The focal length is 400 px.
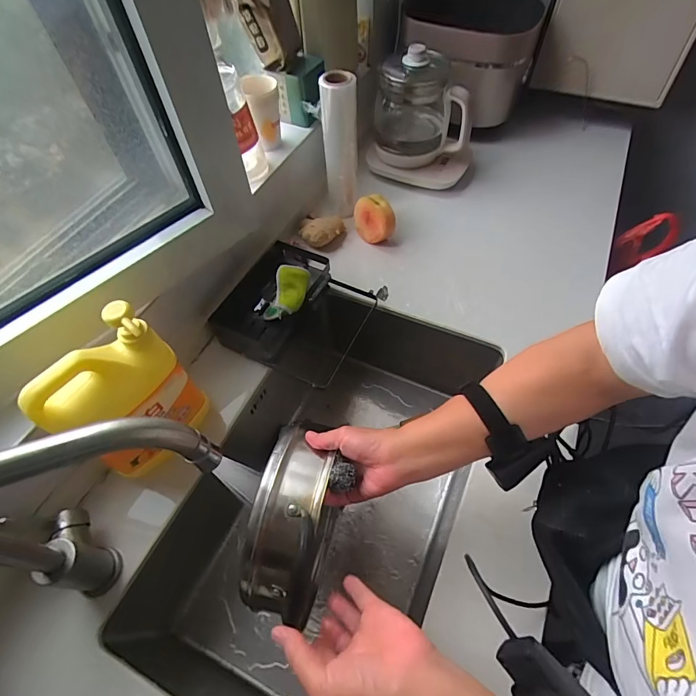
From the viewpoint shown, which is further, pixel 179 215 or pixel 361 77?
pixel 361 77

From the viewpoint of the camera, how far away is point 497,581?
0.474 meters

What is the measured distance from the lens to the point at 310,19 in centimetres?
83.6

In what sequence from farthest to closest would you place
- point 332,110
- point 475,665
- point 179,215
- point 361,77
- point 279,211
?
1. point 361,77
2. point 279,211
3. point 332,110
4. point 179,215
5. point 475,665

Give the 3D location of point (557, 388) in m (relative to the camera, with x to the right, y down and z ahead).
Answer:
(0.193, 0.037, 0.369)

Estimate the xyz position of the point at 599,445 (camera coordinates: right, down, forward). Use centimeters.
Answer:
(27.3, 10.6, 43.4)

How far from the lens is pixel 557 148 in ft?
3.268

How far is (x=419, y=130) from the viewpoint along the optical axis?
36.50 inches

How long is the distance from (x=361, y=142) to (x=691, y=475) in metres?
0.842

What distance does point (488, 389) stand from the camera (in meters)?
0.405

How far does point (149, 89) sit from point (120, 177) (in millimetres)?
275

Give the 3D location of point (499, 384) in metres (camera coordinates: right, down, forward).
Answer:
(0.151, 0.037, 0.399)

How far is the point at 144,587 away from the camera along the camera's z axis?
63.0cm

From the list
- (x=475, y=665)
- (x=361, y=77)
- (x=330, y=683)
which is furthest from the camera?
(x=361, y=77)

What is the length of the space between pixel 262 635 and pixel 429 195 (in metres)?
0.891

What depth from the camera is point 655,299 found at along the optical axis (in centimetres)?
27.2

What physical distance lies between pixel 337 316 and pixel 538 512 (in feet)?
1.846

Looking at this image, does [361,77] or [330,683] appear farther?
[361,77]

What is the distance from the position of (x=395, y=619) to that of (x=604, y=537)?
22.5 cm

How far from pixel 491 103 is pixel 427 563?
3.508 ft

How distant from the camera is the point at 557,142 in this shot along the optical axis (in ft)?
3.281

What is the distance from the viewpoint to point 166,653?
0.559 metres

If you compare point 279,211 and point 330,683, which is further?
point 279,211
